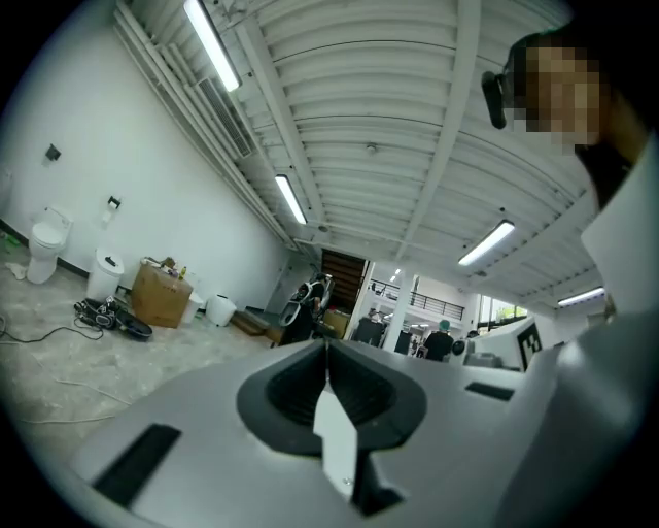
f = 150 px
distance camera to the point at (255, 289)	407.6 cm.
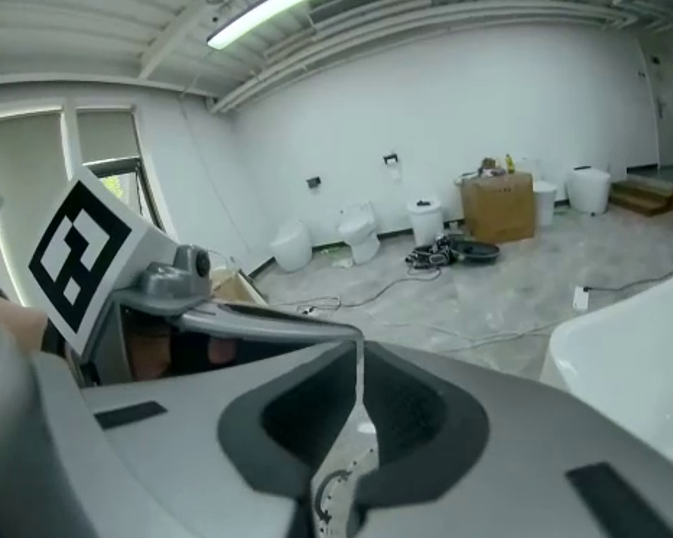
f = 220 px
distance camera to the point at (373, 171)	260.2 cm.
